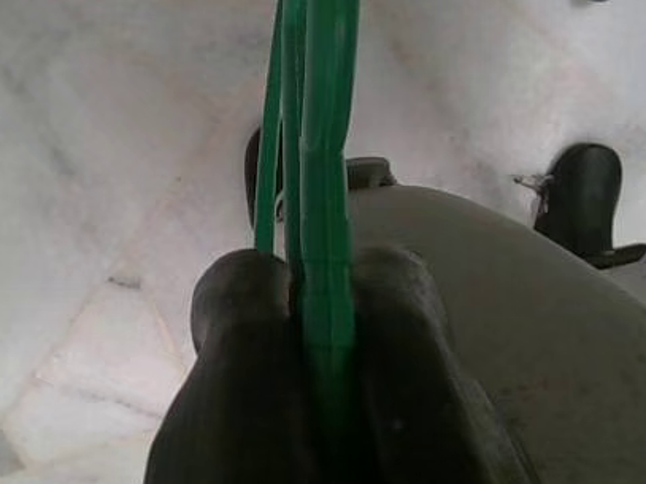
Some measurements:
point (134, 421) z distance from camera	63.2cm.
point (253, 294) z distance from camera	7.5cm.
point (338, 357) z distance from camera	6.9cm.
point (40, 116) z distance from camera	56.1cm.
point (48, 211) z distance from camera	57.7cm.
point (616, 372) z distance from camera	12.5cm.
